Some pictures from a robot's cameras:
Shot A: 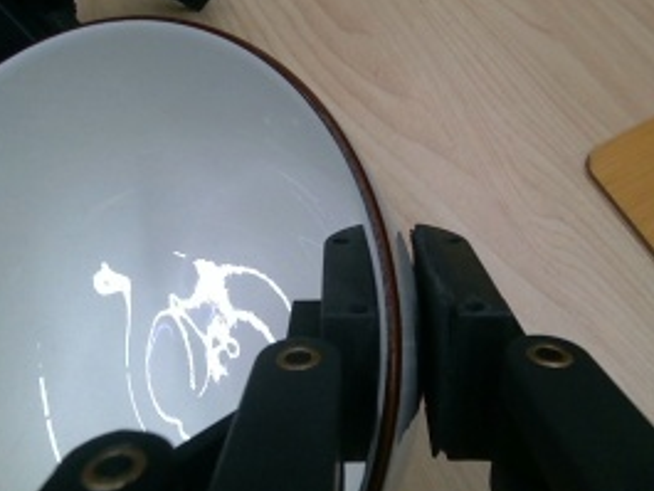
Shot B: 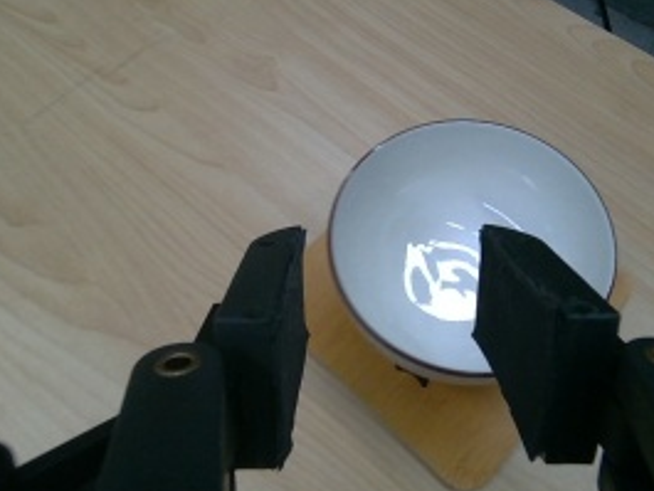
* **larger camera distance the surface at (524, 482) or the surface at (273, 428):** The surface at (524, 482)
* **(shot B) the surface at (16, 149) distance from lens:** 0.336 metres
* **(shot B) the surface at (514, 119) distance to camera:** 0.321 metres
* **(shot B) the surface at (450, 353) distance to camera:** 0.196 metres
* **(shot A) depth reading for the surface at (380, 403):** 0.077 metres
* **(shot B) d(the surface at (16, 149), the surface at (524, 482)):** 0.340 metres
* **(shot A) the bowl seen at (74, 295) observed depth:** 0.181 metres
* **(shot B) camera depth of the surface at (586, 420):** 0.075 metres
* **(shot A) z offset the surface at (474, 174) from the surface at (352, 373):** 0.201 metres
